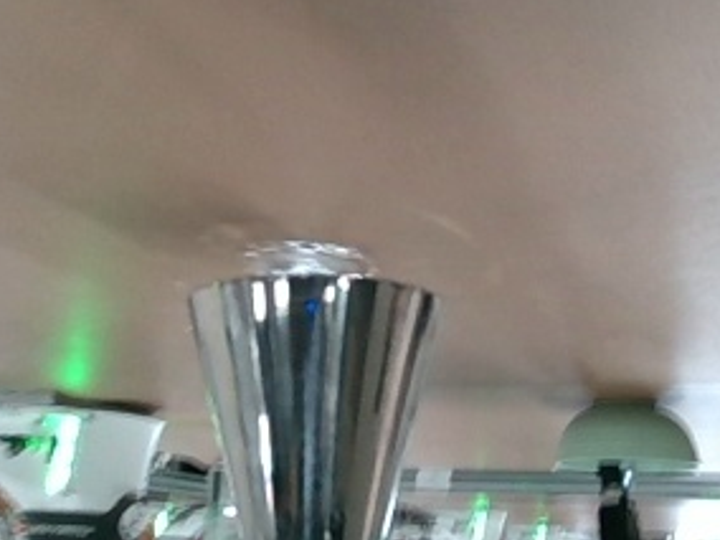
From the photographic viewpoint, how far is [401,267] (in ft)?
1.66

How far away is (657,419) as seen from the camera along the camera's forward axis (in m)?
0.88

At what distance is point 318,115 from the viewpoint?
13.11 inches

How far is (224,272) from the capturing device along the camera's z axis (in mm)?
532

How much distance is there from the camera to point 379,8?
267mm

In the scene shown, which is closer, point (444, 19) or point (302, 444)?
point (302, 444)

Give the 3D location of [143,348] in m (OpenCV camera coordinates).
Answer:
(-0.163, 0.059, 0.742)

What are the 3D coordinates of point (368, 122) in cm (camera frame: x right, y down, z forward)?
(0.3, -5.0, 33.8)

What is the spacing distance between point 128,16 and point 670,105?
17.0cm

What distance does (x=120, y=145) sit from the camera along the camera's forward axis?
0.36 meters

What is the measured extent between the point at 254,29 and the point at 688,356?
1.635ft

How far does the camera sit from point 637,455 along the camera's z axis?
2.816ft

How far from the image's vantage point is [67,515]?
1026 millimetres

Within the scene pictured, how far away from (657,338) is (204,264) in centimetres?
30.4

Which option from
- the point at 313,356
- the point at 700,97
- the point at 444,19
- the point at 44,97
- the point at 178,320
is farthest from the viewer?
the point at 178,320

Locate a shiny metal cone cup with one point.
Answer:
(310, 414)

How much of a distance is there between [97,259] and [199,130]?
18.9cm

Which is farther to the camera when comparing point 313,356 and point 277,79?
point 277,79
